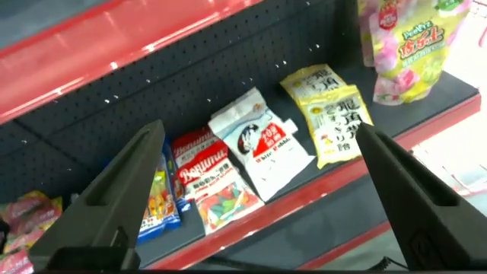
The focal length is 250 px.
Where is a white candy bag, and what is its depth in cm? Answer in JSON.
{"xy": [247, 125], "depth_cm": 55.0}
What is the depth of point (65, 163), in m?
0.59
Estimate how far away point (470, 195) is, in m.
0.76
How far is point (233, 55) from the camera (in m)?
0.56
